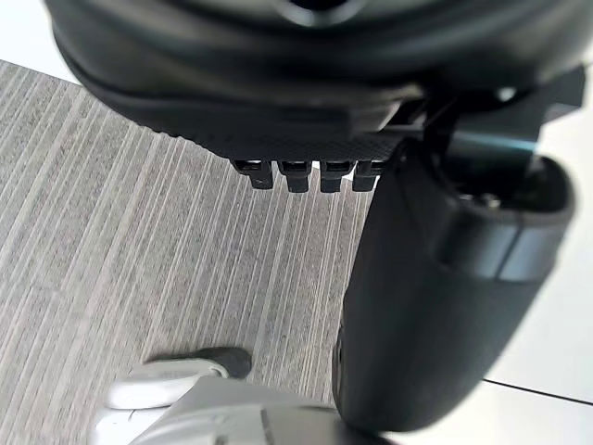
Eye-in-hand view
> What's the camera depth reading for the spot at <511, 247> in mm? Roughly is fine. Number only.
43
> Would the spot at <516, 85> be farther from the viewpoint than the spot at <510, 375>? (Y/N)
N.
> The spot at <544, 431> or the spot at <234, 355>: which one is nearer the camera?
spot at <544, 431>
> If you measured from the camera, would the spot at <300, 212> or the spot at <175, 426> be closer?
spot at <175, 426>
